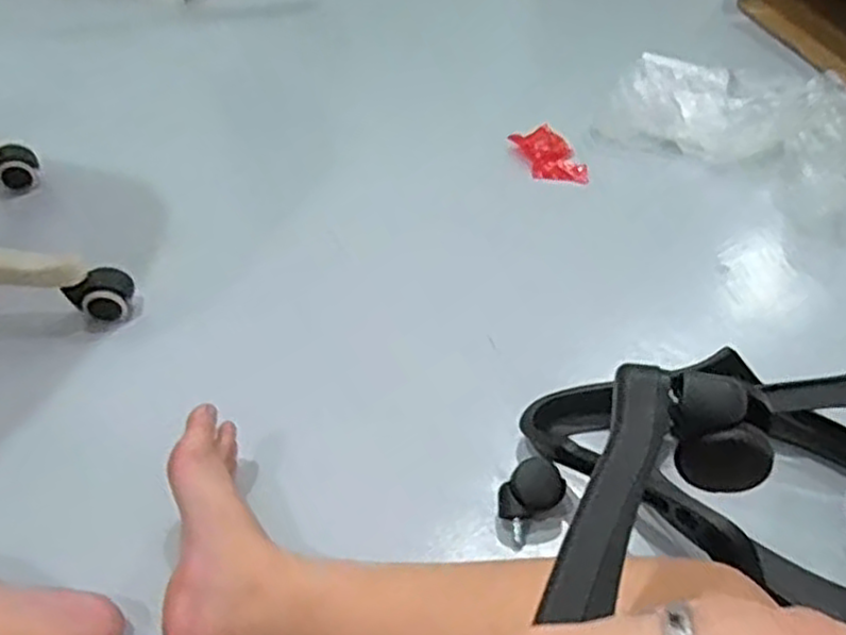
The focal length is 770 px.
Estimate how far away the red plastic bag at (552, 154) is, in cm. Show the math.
Endpoints: (539, 125), (586, 184)
True span: about 10.9 cm
Apparent span = sqrt((586 - 539)^2 + (184 - 125)^2) = 75 px
Distance = focal length * true span / apparent span = 770 * 10.9 / 75 = 111.9 cm
